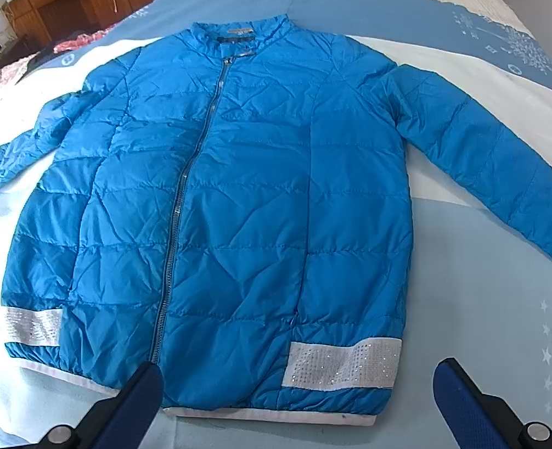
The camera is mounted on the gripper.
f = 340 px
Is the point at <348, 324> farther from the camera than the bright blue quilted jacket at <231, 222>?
No.
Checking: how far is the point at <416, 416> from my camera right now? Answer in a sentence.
The camera is separated from the point at <416, 416> by 8.3 inches.
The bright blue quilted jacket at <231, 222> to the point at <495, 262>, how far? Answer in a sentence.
The Euclidean distance from the bright blue quilted jacket at <231, 222> to the point at <495, 262> measures 9.7 inches.
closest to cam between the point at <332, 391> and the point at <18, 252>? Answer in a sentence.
Of the point at <332, 391> and the point at <18, 252>, the shallower in depth is the point at <332, 391>.
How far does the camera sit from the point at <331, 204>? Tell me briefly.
The point at <331, 204> is at a depth of 10.9 inches.
